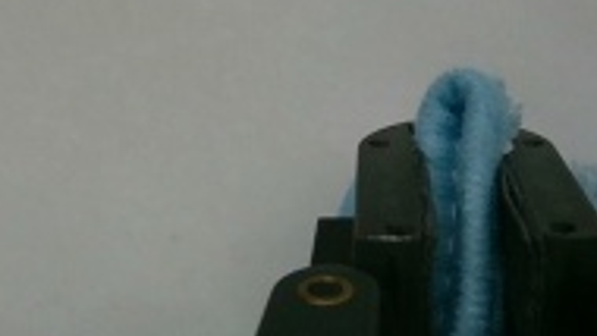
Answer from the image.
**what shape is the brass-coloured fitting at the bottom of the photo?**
a ring

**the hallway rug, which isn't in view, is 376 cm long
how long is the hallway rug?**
the hallway rug is 376 cm long.

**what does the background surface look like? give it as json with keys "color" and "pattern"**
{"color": "light grey", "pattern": "plain"}

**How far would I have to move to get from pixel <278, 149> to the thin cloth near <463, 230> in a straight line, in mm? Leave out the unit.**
59

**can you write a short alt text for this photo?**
black gripper pinching folded blue fabric

